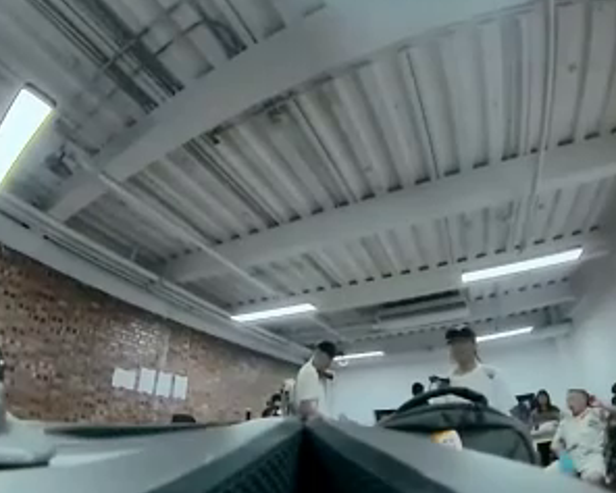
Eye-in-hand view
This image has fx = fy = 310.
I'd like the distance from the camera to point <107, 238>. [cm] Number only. 307.0
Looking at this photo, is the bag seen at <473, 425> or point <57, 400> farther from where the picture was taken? point <57, 400>
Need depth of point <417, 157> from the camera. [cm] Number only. 221.8
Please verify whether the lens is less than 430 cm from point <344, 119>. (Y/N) Y
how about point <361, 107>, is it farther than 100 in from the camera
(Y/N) N
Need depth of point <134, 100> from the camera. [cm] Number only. 175.1
